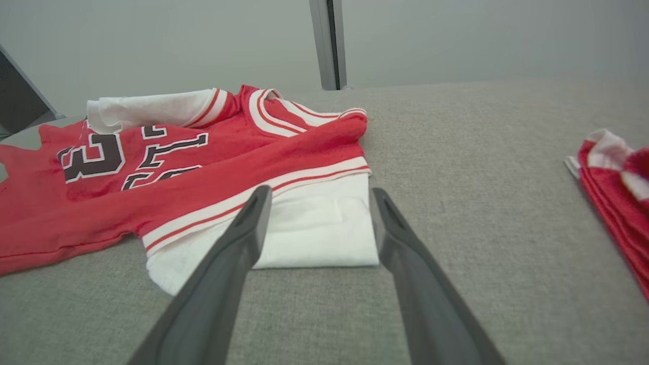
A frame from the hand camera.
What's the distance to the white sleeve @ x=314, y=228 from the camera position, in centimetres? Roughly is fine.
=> roughly 15 cm
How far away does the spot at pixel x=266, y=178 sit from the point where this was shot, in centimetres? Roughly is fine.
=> roughly 18 cm
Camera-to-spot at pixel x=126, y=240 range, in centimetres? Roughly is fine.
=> roughly 17 cm
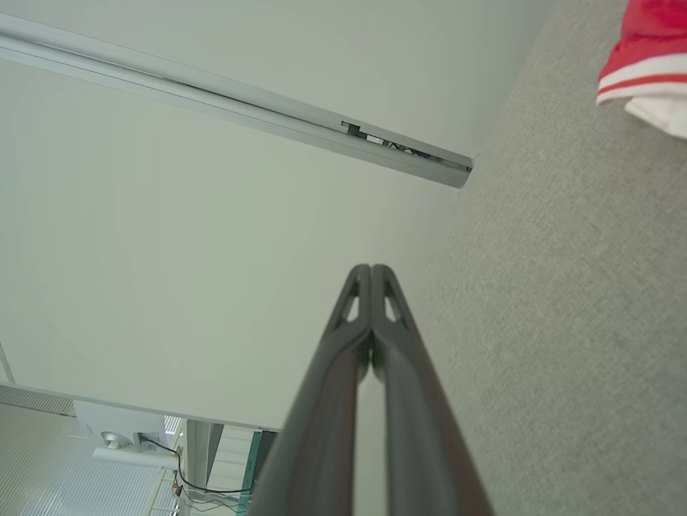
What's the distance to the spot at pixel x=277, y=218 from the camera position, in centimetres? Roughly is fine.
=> roughly 77 cm
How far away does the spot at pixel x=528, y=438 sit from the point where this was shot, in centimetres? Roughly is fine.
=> roughly 19 cm
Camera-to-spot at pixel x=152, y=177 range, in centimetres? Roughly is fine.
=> roughly 75 cm
